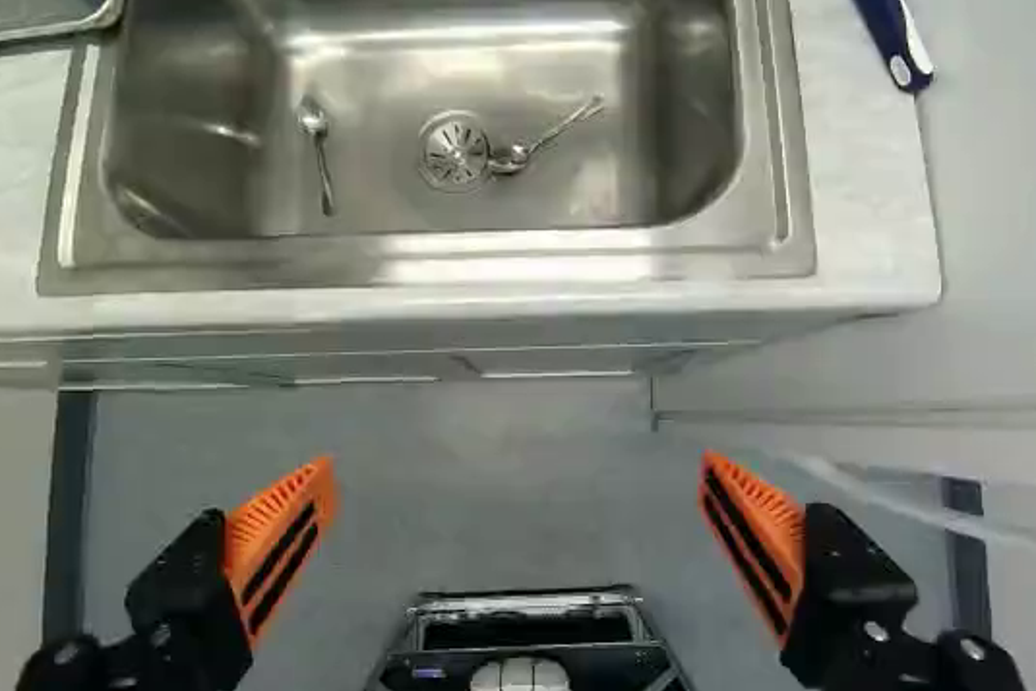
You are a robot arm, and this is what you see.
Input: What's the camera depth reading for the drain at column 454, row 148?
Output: Approximately 600 millimetres.
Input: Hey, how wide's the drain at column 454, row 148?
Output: Approximately 88 millimetres.
